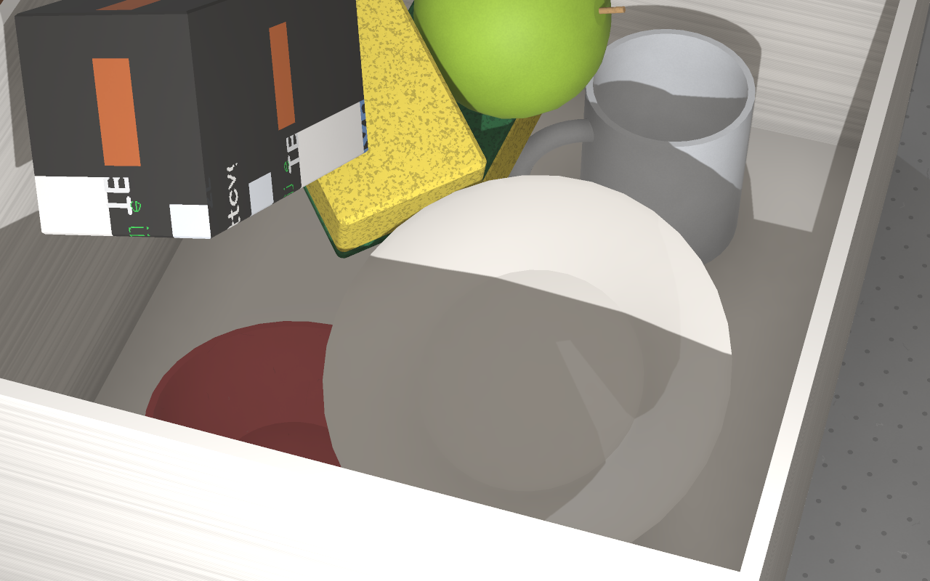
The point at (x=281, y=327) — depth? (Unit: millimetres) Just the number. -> 853
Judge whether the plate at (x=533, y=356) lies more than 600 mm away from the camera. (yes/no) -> Yes.
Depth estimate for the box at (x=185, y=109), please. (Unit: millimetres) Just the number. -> 679
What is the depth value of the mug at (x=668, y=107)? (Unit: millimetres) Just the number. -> 965
